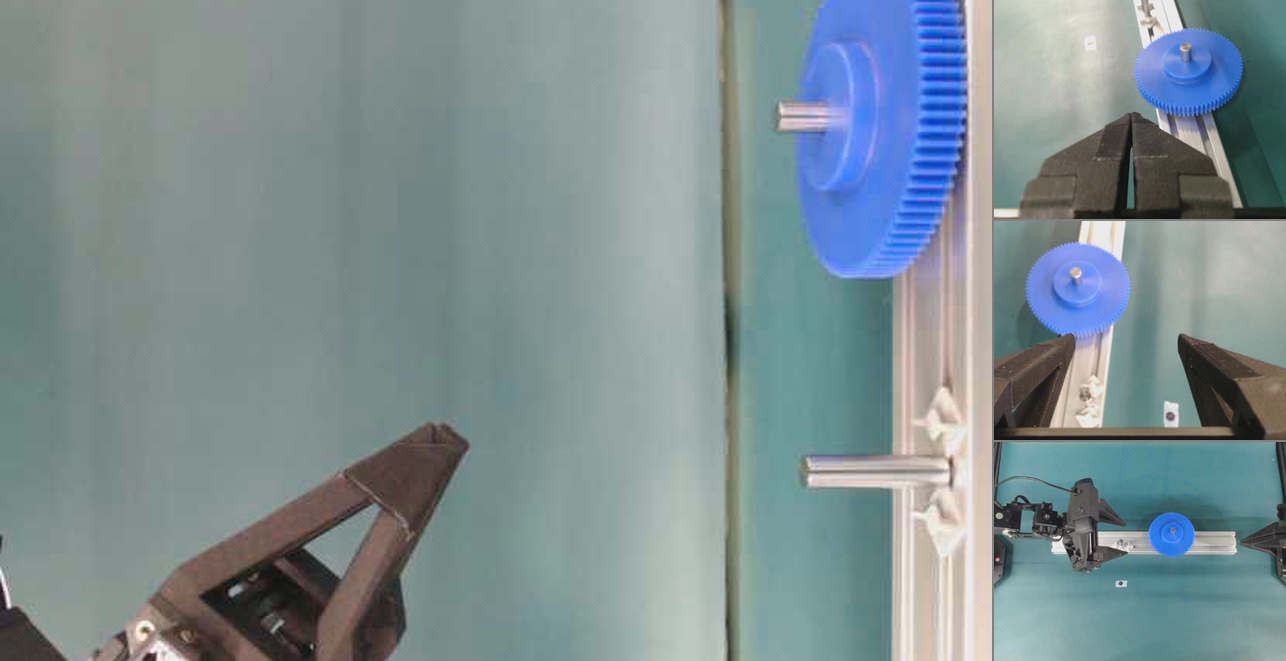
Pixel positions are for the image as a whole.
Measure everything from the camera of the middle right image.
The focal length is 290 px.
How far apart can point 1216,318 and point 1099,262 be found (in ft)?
0.60

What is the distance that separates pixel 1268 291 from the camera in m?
0.43

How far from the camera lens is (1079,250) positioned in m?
0.36

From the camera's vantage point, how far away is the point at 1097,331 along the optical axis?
34.9cm

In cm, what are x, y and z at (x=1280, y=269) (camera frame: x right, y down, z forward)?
(22.3, -9.0, 44.1)

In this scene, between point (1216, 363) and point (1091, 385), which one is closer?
point (1216, 363)

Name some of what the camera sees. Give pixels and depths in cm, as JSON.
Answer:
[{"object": "hub", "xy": [1076, 275], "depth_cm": 32.3}, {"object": "gear", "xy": [1063, 312], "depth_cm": 34.1}]

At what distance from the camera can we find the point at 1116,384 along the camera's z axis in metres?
0.37

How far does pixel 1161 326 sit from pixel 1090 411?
0.15 metres

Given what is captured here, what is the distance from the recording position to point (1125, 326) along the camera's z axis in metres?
0.40

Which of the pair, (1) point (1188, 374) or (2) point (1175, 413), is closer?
(1) point (1188, 374)

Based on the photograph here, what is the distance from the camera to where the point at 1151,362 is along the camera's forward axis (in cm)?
38.7

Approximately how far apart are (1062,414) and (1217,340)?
22.6cm

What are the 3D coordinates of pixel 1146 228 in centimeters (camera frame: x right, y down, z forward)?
(1.8, -15.4, 44.5)

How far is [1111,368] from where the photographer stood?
0.38 m

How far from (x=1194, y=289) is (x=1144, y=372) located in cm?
14.5

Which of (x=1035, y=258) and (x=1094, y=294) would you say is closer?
(x=1094, y=294)

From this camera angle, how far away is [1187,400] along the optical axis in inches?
14.59
